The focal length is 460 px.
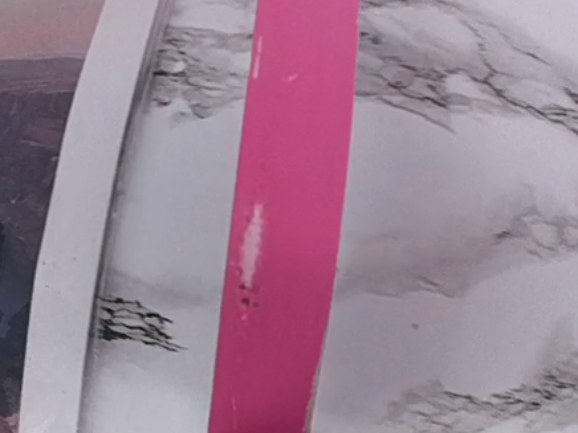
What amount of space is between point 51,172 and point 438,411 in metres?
0.163

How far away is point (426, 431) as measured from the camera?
133 millimetres

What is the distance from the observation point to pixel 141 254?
0.492ft

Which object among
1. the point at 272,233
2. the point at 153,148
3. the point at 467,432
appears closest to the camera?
the point at 272,233

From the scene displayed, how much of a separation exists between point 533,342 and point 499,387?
19 mm

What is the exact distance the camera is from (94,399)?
0.458 ft

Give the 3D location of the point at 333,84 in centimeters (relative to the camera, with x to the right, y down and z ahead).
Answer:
(0.8, -2.4, 8.0)

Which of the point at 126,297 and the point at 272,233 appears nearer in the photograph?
the point at 272,233

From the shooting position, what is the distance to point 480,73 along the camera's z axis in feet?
0.518

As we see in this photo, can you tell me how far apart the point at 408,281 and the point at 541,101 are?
0.290 feet

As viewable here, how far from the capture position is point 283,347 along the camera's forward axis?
76 mm

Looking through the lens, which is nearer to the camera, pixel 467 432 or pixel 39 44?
pixel 467 432

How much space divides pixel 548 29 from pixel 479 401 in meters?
0.148

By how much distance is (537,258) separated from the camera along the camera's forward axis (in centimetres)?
14.3

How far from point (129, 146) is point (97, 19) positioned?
0.066 meters

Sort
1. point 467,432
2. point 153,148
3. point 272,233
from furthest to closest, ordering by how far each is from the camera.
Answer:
point 153,148 > point 467,432 > point 272,233

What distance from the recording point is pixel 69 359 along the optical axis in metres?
0.142

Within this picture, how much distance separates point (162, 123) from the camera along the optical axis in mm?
160

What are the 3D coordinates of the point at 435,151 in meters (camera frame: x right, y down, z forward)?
(0.051, -0.023, 0.152)

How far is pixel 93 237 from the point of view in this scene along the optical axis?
0.495 ft

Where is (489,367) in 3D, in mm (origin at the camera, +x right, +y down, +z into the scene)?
(68, 48, 136)

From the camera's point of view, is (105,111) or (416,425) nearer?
(416,425)

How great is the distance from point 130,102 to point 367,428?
14.3 cm
